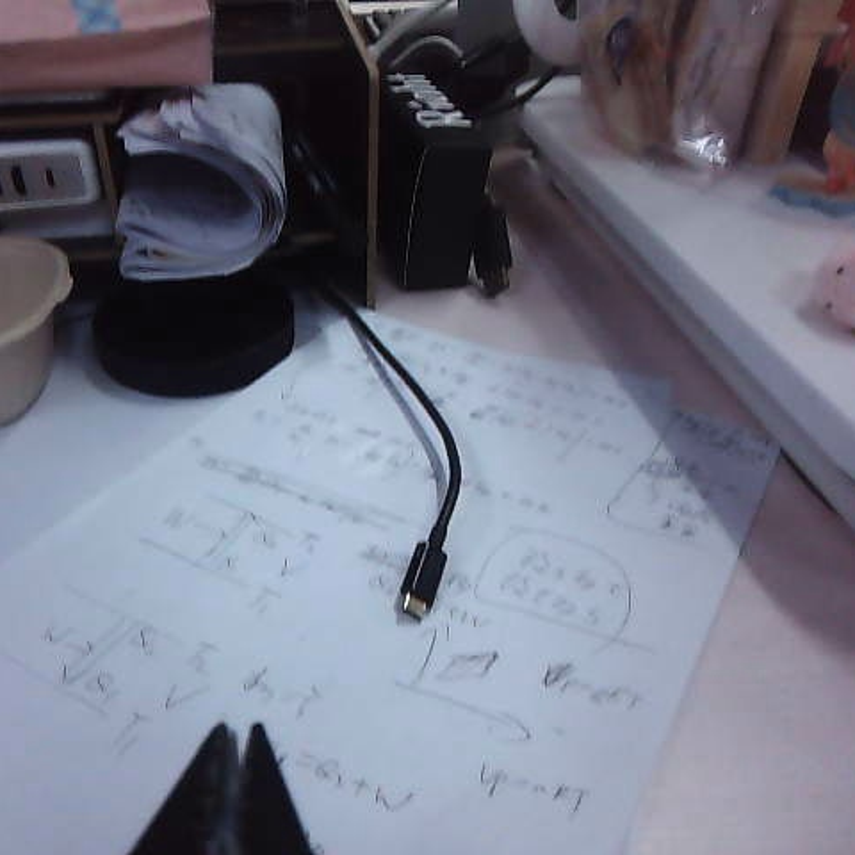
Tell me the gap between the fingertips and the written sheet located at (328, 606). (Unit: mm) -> 178
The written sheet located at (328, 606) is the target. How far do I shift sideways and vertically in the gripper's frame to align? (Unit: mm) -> right: 9 / down: 112
